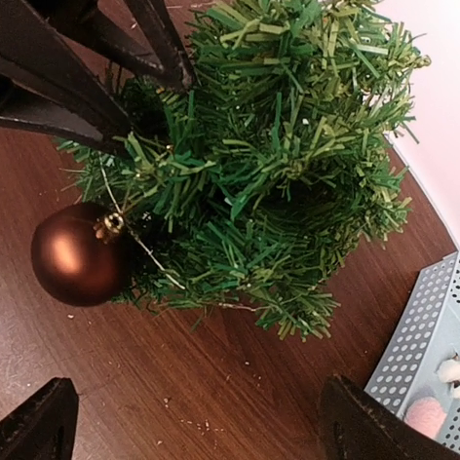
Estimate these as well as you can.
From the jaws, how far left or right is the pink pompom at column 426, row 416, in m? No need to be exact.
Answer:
0.29m to the right.
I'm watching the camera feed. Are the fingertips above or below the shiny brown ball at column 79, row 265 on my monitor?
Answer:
Below.
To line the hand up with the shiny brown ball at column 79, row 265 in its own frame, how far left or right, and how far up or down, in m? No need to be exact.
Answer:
0.05m to the left / 0.02m up.
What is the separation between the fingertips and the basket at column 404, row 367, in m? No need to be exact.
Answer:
0.32m.
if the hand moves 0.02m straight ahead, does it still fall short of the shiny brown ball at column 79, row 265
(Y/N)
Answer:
Y.
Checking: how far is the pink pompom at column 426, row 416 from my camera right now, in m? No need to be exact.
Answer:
0.30m.
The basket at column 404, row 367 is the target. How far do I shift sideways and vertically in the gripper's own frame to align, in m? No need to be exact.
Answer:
0.23m to the right / 0.18m down.
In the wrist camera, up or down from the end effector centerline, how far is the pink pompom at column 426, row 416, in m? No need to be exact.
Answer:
0.26m down.
